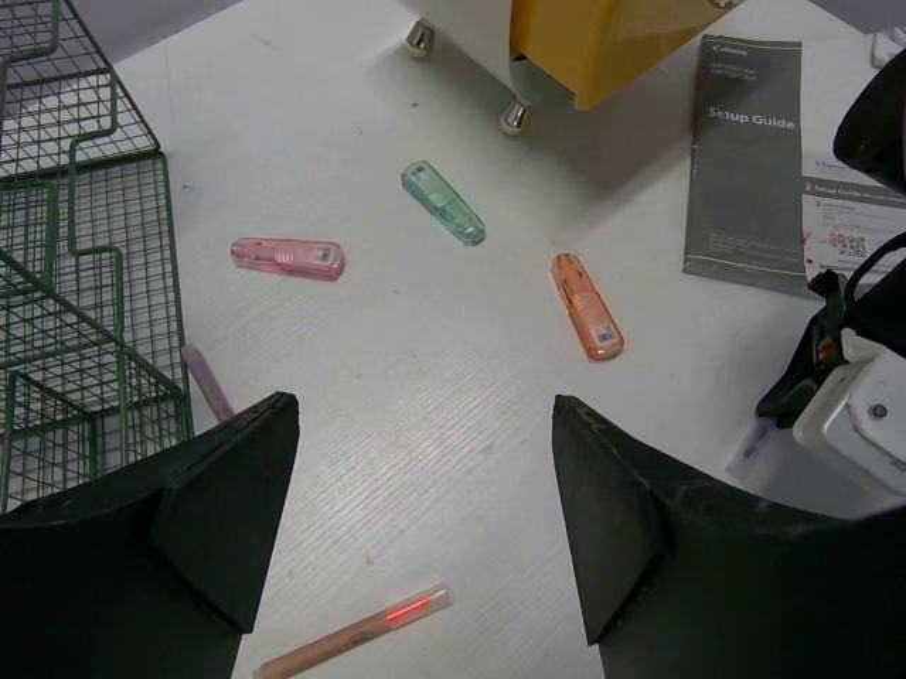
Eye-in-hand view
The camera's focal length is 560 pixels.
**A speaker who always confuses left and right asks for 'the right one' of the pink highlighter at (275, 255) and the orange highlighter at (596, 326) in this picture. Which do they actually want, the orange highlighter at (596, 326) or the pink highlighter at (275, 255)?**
the pink highlighter

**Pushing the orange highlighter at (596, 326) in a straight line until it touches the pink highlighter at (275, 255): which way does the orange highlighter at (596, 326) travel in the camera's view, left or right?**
left

